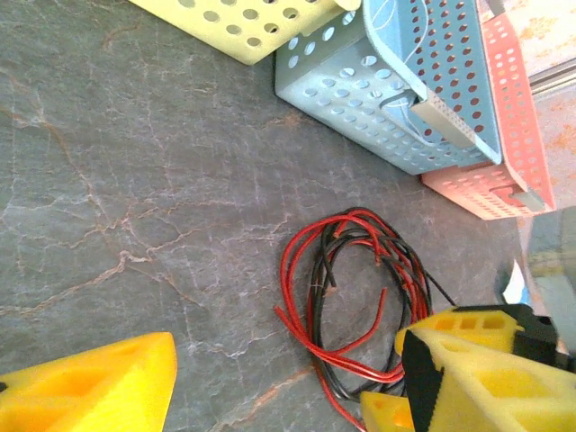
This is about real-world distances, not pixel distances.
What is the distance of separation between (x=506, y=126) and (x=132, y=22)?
0.52 metres

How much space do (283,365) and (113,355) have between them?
0.14 m

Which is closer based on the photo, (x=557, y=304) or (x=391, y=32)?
(x=557, y=304)

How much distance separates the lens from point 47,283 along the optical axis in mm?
135

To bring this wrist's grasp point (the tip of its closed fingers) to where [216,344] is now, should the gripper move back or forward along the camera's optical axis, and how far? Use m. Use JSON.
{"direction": "forward", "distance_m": 0.085}

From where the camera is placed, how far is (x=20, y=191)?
0.14 meters

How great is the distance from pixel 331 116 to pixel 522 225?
1.948 feet

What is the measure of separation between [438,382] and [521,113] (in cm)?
55.6

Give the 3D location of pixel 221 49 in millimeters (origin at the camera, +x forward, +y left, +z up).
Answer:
(215, 38, 102)

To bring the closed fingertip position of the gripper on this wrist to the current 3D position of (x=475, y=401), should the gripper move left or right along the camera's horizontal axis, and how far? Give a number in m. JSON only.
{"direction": "right", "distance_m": 0.031}

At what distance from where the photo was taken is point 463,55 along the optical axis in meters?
0.36

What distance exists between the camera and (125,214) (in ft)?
0.53

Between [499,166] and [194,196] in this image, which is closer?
[194,196]

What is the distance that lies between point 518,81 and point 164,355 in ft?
1.99

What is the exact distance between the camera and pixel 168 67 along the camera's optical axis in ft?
0.63

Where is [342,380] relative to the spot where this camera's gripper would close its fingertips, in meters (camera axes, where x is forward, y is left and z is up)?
(0.143, -0.038, -0.075)

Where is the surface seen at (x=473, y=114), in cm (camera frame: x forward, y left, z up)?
(33.4, -18.1, 9.7)

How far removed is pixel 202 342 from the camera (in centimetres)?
17.4

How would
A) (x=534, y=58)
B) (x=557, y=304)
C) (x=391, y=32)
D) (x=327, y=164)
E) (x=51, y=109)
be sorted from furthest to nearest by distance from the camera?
(x=534, y=58) > (x=391, y=32) > (x=327, y=164) > (x=51, y=109) > (x=557, y=304)

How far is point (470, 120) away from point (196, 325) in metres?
0.31

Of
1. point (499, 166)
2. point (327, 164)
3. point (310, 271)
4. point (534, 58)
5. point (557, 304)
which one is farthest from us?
point (534, 58)

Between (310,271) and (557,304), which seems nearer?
(557,304)

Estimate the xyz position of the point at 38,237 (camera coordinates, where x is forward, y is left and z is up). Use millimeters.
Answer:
(136, 95, -8)

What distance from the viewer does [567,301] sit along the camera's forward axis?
10.4 centimetres

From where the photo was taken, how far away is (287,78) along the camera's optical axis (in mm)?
233

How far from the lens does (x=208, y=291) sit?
181mm

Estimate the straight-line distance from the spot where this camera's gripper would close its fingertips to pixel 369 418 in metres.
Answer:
0.10
